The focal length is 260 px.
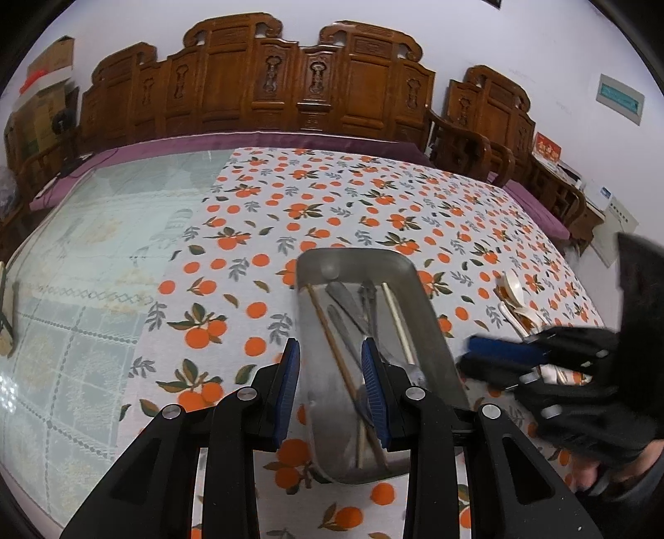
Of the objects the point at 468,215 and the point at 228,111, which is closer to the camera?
the point at 468,215

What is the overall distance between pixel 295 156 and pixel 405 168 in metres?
0.28

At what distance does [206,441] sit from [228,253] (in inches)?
10.77

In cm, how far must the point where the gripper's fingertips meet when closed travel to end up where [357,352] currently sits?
11.7

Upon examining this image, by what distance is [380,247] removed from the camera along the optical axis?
0.35 meters

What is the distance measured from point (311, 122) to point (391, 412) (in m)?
1.29

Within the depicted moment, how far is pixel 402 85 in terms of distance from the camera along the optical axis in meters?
0.97

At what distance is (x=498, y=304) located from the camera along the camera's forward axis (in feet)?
1.03

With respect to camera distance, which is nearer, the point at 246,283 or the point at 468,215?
the point at 246,283

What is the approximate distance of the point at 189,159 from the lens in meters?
0.51

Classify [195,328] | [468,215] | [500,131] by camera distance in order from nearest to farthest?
[195,328] < [468,215] < [500,131]

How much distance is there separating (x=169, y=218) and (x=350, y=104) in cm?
108.2

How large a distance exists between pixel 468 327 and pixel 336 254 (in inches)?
7.29

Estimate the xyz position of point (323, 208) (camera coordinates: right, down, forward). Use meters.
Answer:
(-0.014, -0.119, 0.403)

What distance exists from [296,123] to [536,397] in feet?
4.27

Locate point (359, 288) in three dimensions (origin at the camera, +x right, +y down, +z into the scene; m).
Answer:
(0.032, 0.007, 0.292)

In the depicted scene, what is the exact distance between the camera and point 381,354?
0.24 m

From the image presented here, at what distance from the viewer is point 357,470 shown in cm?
16.4

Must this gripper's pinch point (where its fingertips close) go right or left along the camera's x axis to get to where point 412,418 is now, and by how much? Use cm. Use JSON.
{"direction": "right", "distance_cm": 2.6}

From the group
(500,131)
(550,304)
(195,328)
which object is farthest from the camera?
(500,131)

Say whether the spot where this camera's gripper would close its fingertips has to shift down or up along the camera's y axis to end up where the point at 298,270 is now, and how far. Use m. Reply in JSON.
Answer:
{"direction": "up", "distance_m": 0.046}

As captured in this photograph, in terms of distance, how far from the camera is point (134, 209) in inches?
14.14

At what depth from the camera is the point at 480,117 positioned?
1.05 m

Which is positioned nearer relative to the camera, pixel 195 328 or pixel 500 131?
pixel 195 328

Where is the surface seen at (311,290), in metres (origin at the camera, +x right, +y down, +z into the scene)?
(-0.022, 0.010, 0.280)

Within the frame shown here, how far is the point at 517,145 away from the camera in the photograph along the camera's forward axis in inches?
44.30

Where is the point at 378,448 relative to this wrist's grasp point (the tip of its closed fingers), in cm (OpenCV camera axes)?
(4.0, 10.5, 4.9)
